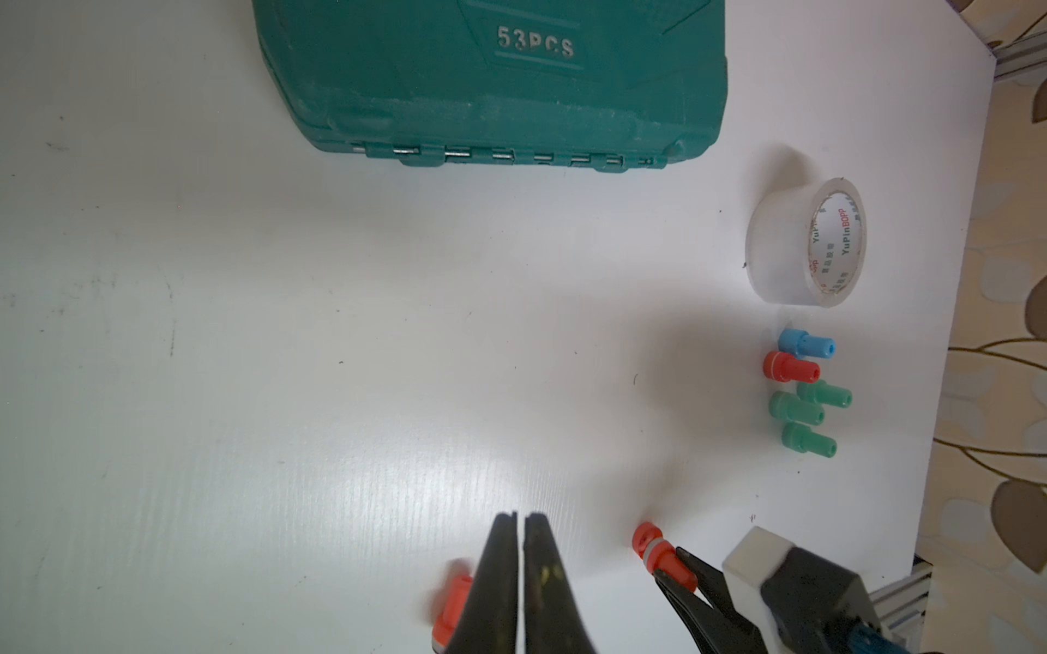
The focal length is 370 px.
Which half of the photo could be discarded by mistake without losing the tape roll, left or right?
left
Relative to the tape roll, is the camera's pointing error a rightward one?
no
